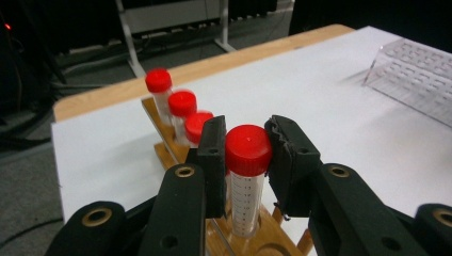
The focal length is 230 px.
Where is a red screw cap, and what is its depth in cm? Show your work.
Pixel: (182, 98)
Opposite edges: (168, 105), (195, 102)
Size in pixels = sqrt((195 - 168)^2 + (105 - 102)^2) = 27 px
Actual size ≈ 1.9 cm
Depth = focal length * actual size / size in pixels = 230 * 1.9 / 27 = 16.2 cm
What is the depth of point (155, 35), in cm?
208.6
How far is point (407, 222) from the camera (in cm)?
6.3
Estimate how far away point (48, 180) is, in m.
0.989
